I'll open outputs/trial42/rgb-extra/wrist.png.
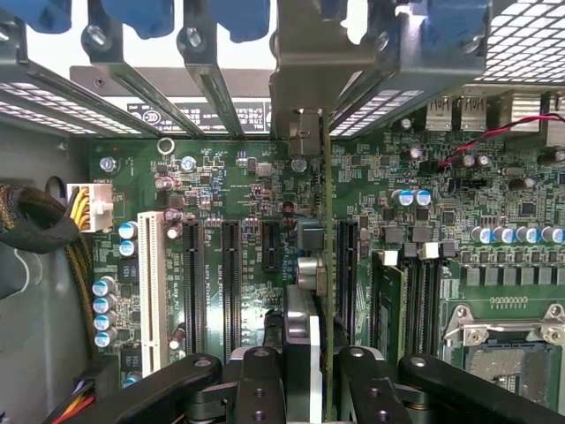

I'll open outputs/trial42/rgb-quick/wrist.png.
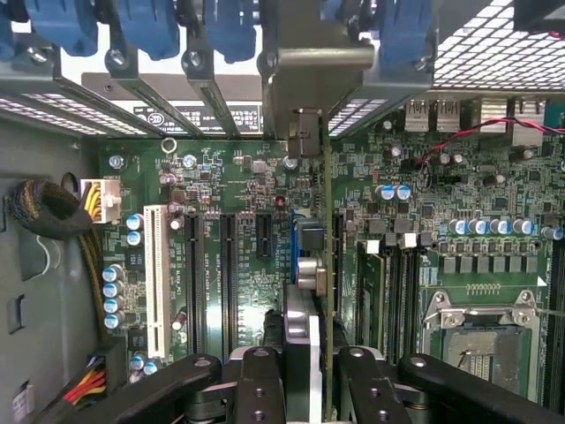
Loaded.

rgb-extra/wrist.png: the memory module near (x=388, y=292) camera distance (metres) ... 0.17
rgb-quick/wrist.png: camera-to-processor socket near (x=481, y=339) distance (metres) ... 0.21
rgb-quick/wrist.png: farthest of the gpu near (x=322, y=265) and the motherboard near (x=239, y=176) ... motherboard
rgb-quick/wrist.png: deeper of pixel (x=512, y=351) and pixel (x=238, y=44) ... pixel (x=512, y=351)
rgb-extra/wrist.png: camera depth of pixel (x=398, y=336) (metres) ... 0.16
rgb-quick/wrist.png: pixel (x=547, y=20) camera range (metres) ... 0.07
